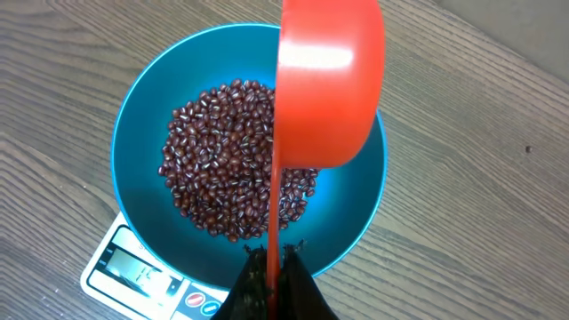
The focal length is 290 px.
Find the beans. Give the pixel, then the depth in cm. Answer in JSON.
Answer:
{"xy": [222, 169], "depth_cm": 21.2}

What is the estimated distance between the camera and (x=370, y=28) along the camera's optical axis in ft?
0.299

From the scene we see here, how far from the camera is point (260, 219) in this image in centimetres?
21.8

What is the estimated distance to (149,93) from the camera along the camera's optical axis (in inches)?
7.30

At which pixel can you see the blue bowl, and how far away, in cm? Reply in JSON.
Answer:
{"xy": [140, 124], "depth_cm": 18.5}

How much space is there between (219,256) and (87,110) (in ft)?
0.636

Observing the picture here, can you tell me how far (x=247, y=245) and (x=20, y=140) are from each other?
0.747 ft

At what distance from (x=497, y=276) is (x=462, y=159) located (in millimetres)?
119

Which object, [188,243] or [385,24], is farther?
[385,24]

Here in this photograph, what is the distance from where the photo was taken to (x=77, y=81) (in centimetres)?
27.2

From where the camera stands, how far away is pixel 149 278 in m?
0.231

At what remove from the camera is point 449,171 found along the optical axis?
29.6cm

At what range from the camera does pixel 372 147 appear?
19.0 cm

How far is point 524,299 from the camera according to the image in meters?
0.280

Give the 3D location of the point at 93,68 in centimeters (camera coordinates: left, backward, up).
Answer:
(18.2, -27.6, 8.7)

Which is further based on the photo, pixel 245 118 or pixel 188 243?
pixel 245 118

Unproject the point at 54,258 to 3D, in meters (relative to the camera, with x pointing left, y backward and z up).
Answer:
(0.193, -0.242, -0.085)

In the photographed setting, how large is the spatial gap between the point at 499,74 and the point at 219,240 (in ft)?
1.152

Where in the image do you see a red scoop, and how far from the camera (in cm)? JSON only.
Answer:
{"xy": [329, 84], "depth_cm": 9.0}

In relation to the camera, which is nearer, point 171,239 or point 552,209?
point 171,239
